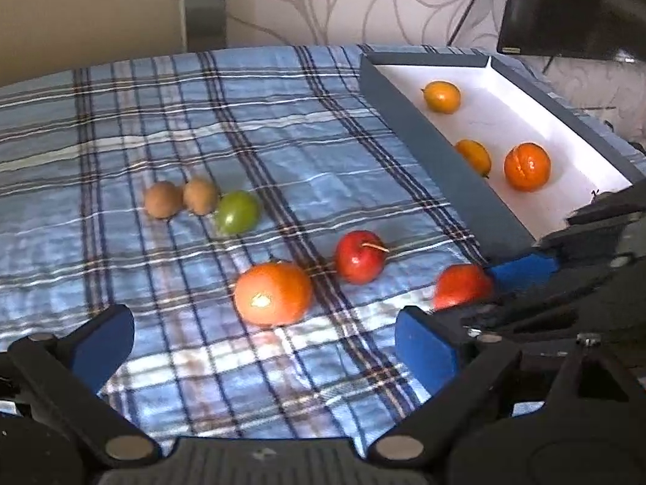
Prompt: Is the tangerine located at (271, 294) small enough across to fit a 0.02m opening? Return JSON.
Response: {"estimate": false}

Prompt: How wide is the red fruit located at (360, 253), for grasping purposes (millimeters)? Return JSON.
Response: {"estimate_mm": 29}

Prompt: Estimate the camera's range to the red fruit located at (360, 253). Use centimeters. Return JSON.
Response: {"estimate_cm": 24.9}

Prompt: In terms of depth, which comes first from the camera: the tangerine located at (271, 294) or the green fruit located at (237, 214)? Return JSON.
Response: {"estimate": "tangerine"}

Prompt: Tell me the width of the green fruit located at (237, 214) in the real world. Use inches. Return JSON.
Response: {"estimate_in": 1.1}

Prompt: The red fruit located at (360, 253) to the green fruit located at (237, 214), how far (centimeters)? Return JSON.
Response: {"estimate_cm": 8.1}

